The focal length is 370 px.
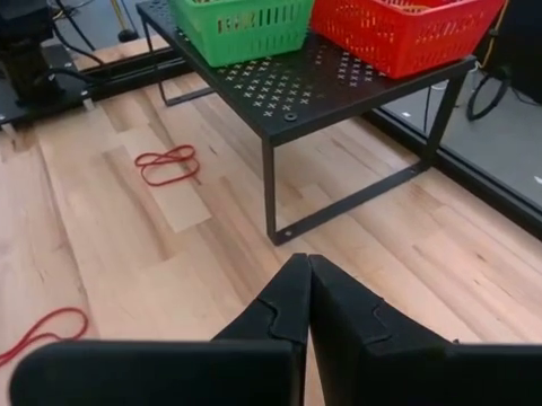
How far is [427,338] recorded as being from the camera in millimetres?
58

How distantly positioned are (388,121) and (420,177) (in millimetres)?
91

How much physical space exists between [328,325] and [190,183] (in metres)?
0.361

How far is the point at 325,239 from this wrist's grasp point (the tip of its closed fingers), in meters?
0.253

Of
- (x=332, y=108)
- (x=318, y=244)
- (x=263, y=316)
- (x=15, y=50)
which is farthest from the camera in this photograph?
(x=15, y=50)

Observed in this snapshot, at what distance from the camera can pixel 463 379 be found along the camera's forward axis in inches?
1.38

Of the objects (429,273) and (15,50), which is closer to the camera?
(429,273)

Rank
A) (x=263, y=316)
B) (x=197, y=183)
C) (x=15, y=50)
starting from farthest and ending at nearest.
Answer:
(x=15, y=50), (x=197, y=183), (x=263, y=316)

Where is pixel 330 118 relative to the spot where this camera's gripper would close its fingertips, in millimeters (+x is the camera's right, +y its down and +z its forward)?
(31, -82, 163)

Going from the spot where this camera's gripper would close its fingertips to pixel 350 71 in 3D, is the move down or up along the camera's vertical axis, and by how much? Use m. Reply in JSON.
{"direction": "up", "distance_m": 0.131}

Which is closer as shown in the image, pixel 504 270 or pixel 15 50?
pixel 504 270

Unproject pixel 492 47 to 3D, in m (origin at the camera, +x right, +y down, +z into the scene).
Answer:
(1.271, -0.889, 2.059)

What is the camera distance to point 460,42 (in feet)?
0.961

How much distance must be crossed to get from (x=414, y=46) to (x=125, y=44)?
590mm

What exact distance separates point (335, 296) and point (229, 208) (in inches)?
12.64

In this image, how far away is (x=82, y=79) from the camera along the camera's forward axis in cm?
54.7

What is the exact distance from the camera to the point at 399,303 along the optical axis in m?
0.308

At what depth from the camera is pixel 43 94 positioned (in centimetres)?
51.6

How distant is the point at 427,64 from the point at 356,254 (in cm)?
17.6

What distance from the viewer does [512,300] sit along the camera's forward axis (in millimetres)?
306

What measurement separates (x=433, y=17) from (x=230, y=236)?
0.251 m

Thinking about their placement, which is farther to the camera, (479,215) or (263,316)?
(479,215)

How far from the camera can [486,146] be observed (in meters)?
1.778

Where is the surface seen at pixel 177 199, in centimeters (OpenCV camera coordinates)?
(-10.2, -0.4, 40.4)

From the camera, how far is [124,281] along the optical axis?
13.14 inches

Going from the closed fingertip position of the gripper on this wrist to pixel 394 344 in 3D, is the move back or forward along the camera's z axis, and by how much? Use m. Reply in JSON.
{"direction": "back", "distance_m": 0.052}

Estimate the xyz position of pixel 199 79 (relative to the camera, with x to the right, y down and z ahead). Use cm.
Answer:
(-11.4, -19.8, 58.8)
